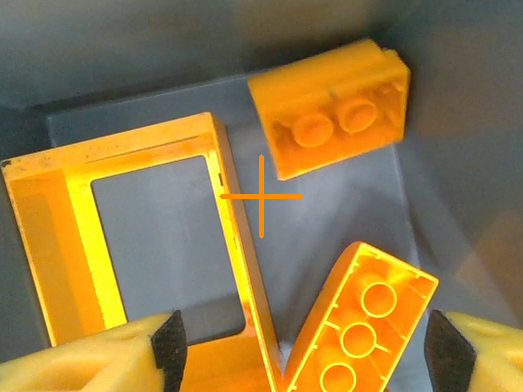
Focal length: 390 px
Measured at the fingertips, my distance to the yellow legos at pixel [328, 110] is 7 centimetres.
